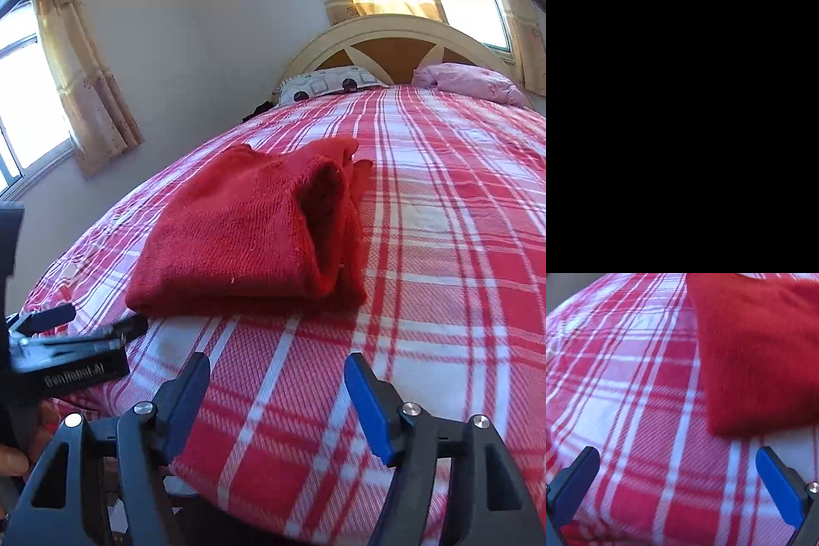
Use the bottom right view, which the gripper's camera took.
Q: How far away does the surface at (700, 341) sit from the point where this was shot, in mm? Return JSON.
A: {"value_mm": 150}
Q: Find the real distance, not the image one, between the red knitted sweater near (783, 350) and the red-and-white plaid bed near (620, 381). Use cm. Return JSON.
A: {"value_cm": 15.4}
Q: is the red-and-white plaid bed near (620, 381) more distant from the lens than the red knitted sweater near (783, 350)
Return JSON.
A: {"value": true}
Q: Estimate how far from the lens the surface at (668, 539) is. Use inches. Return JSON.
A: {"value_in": 4.2}
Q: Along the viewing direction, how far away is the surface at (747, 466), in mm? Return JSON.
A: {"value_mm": 122}
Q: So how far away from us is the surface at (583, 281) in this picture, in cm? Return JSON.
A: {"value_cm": 115.0}
